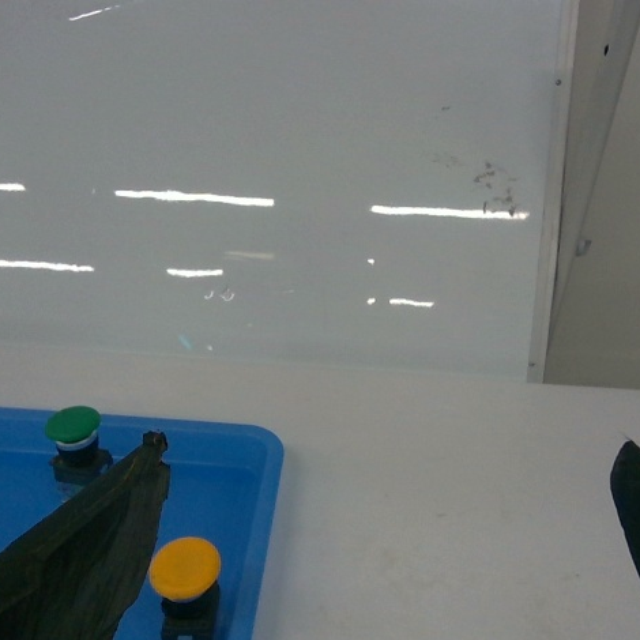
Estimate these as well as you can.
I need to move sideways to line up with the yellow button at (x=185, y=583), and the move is 9.3 centimetres left.
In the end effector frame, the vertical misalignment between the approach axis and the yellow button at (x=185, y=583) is 19.1 centimetres down.
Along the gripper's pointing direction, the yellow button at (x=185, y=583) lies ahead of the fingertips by 10.7 centimetres.
